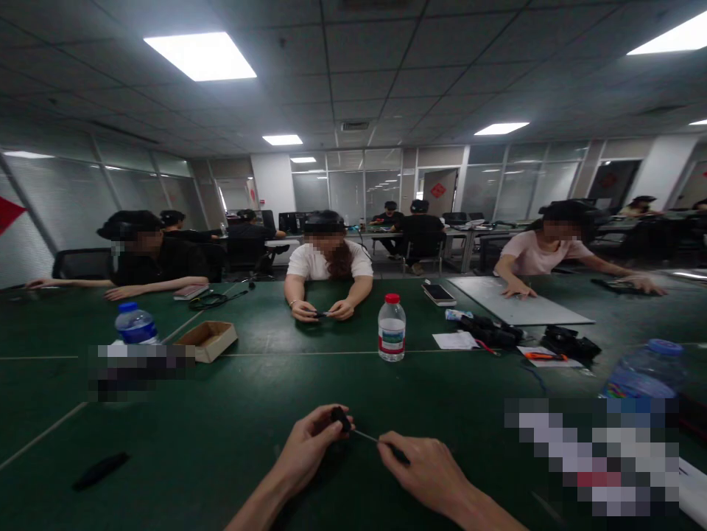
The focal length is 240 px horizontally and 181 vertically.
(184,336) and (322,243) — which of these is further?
(322,243)

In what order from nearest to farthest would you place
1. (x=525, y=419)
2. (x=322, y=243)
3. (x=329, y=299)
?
(x=525, y=419)
(x=329, y=299)
(x=322, y=243)

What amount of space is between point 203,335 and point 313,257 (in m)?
0.646

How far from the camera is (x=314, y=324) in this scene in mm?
794

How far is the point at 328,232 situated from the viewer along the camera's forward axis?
110.7 cm

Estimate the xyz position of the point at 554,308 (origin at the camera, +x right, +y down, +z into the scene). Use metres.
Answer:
(0.723, 0.208, 0.901)

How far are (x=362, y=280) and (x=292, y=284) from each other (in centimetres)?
31.8

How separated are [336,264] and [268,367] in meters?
0.695

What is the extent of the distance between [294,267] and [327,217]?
0.376 meters

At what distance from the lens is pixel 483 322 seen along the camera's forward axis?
29.03 inches

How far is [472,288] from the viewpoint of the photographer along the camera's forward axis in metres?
1.100

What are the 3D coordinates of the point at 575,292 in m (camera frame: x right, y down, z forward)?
(0.931, 0.153, 1.059)

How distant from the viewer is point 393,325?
0.572m

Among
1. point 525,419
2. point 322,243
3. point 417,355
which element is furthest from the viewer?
point 322,243

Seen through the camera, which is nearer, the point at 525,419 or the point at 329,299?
the point at 525,419

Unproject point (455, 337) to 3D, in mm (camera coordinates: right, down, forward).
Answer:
(291, 275, 699)

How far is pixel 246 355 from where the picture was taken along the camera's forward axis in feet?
2.084

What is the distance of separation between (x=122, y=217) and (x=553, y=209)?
2.232 m

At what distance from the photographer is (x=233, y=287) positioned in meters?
1.150

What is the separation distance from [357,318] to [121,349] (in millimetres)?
658

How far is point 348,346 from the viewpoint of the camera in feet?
2.238

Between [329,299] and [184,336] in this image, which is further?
[329,299]

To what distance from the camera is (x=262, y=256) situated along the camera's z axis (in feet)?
10.317
